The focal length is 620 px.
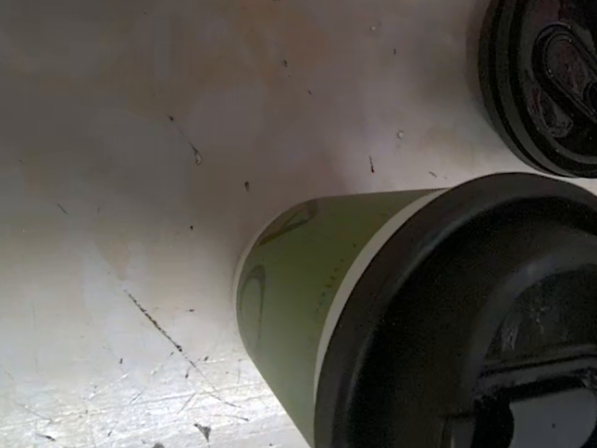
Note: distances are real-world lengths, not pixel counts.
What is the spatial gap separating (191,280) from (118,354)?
1.22 inches

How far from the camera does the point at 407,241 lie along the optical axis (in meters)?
0.123

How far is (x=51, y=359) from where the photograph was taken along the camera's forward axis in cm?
20.6

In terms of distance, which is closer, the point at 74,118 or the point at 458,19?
the point at 74,118

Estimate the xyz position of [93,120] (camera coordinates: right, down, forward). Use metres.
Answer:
(-0.060, -0.030, 0.204)

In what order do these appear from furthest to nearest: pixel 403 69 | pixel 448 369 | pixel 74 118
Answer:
pixel 403 69
pixel 74 118
pixel 448 369

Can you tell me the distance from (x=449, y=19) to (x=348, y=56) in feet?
0.165

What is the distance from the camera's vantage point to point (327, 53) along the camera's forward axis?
231 mm

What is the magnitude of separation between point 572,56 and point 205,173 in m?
0.163

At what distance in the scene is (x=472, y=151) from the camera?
26.1cm

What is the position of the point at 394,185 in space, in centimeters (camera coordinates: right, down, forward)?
(4.0, -1.5, 24.8)

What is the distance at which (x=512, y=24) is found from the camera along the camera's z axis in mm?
228

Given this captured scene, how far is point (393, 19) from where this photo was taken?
0.791 feet

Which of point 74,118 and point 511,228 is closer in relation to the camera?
point 511,228

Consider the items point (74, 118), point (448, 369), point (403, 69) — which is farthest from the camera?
point (403, 69)

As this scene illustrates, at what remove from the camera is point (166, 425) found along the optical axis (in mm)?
221

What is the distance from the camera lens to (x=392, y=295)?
0.121 m

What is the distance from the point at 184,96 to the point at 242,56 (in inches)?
0.96

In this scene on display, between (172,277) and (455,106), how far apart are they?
0.131m

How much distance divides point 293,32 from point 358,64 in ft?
0.090

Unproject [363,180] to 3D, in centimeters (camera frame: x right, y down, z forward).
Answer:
(2.7, -1.6, 24.2)

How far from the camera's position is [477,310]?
4.39 inches
